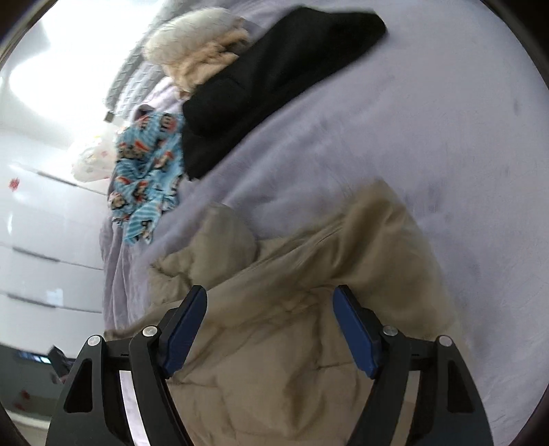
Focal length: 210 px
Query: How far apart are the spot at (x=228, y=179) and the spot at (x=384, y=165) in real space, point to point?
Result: Straight line: 22.1 cm.
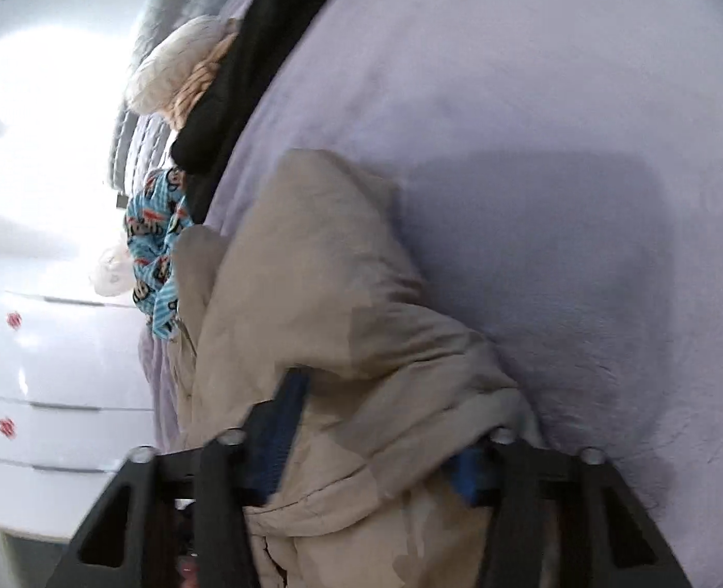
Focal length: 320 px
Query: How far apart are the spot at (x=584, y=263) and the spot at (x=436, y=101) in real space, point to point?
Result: Straight line: 9.4 cm.
